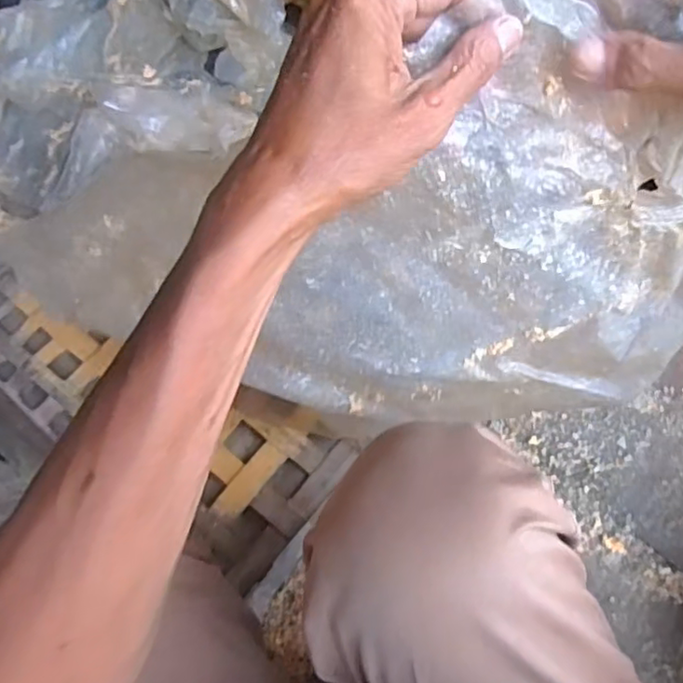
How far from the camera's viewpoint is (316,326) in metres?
0.487

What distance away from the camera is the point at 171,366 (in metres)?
0.265

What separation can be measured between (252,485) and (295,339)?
0.236 metres

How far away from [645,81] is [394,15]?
10.9 centimetres

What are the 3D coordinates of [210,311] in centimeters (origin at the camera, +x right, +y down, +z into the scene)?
(-5.2, -1.3, 26.4)

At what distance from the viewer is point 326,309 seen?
473mm

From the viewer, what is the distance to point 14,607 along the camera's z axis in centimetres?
26.8

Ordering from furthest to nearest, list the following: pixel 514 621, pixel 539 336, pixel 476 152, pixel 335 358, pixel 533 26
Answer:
pixel 335 358 > pixel 539 336 > pixel 476 152 > pixel 533 26 > pixel 514 621

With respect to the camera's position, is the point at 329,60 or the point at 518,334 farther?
the point at 518,334

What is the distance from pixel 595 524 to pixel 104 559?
0.646 meters

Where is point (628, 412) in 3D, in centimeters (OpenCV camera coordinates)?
(38.8, 9.4, 78.0)

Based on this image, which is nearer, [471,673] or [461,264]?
[471,673]

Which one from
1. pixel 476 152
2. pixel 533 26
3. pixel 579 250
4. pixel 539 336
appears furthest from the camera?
pixel 539 336

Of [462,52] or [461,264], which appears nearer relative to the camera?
[462,52]

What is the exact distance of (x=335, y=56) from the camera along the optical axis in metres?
0.245

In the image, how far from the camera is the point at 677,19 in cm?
24.8

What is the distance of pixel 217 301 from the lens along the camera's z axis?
0.264 m

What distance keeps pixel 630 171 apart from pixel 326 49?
0.597 feet

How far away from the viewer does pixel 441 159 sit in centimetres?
31.1

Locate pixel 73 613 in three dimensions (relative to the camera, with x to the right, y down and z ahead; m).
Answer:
(-0.106, 0.110, 0.272)

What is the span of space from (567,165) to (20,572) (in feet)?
1.035

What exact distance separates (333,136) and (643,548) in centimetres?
69.9

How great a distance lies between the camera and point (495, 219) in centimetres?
33.9
